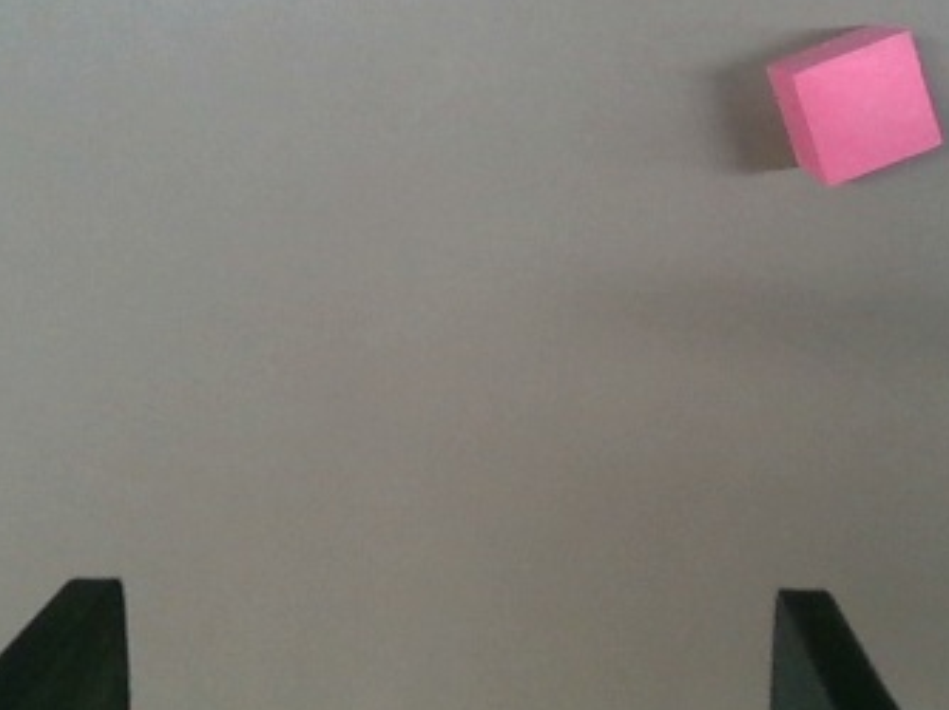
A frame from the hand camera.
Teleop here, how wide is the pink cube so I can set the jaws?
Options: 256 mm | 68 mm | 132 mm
68 mm
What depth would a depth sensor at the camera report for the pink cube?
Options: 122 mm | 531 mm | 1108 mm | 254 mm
531 mm
